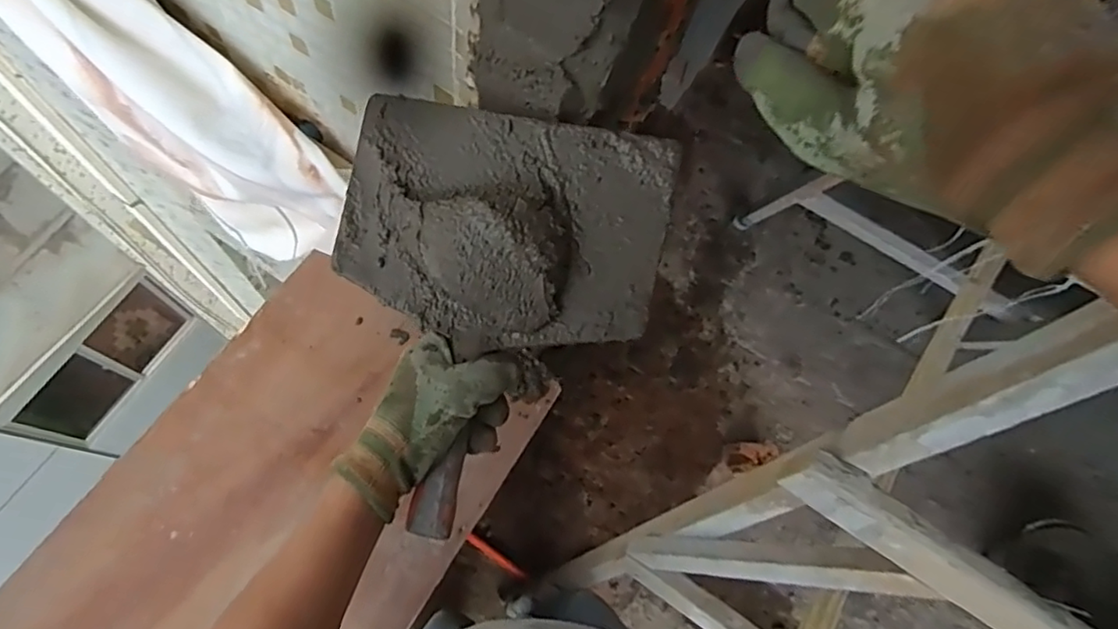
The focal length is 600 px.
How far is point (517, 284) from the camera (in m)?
0.428
